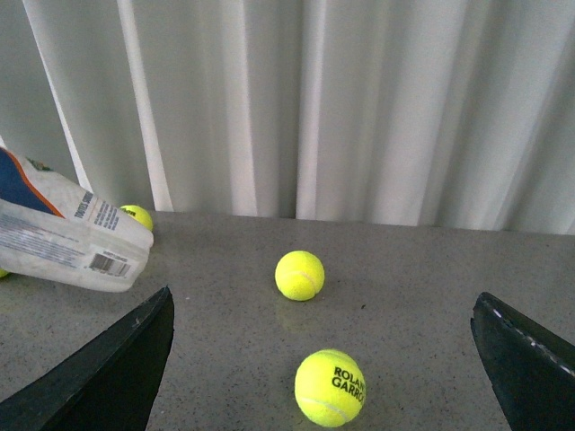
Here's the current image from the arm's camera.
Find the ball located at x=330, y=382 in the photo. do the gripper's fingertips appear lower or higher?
higher
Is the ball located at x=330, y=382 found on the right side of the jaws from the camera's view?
yes
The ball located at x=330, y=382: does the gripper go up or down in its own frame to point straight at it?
down
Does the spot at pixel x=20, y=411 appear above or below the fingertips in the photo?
below
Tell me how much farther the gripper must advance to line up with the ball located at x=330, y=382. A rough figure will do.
5 in
